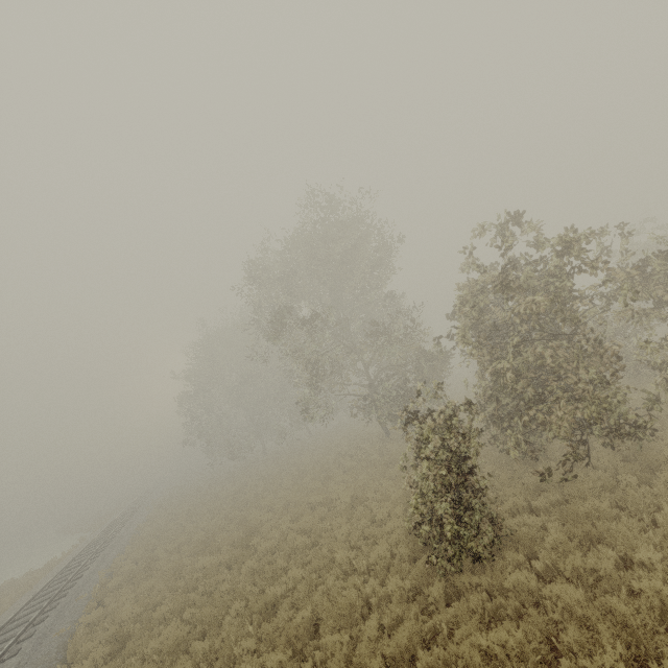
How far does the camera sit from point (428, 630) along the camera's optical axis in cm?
637

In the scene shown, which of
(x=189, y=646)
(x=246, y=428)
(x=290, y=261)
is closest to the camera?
(x=189, y=646)

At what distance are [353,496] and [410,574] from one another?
674cm

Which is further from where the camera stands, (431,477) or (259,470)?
(259,470)

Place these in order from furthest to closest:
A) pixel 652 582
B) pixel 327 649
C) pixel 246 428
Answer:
pixel 246 428 > pixel 327 649 > pixel 652 582

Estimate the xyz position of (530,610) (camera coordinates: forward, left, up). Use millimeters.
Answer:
(5582, -3288, -4614)

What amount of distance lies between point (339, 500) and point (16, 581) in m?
27.4

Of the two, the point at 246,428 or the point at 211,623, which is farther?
the point at 246,428

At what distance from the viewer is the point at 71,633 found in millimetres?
11844

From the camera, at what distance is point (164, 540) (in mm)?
20000

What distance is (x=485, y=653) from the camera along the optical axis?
543cm

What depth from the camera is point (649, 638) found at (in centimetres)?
456

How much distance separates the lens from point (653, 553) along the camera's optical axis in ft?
19.5

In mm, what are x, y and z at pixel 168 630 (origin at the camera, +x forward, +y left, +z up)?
(9242, 4578, -8217)

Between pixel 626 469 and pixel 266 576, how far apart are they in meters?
10.4

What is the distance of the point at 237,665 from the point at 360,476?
408 inches

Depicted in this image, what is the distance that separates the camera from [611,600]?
17.4ft

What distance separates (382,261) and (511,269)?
553 inches

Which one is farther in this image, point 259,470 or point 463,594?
point 259,470
